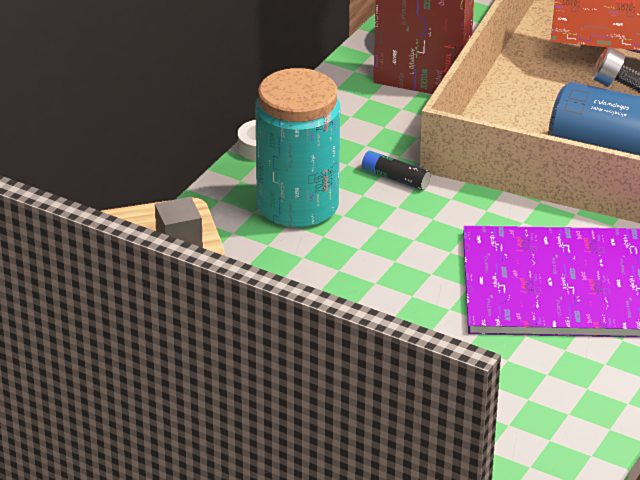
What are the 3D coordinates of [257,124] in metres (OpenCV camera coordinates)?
(-0.061, -0.112, 2.155)

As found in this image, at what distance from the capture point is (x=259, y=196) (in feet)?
7.23

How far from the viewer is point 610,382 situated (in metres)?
2.02

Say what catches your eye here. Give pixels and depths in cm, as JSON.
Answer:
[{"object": "battery", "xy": [396, 170], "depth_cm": 225.3}, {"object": "jar", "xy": [297, 147], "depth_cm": 213.8}]

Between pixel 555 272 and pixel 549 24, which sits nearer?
pixel 555 272

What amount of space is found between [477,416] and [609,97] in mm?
823

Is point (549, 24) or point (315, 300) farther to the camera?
point (549, 24)

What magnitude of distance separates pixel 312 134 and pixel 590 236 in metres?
0.29

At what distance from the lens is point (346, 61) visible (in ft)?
8.04

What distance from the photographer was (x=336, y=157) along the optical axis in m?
2.17

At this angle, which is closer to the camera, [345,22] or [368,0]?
[345,22]

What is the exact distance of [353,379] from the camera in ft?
5.03

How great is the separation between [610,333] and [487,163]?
0.26 metres

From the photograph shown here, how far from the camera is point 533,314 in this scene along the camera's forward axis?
6.816 feet

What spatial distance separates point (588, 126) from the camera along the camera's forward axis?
2.24 m

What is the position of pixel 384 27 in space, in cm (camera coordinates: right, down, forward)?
(6.9, -22.7, 236.7)

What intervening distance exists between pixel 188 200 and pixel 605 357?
411mm

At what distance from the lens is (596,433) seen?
1961mm
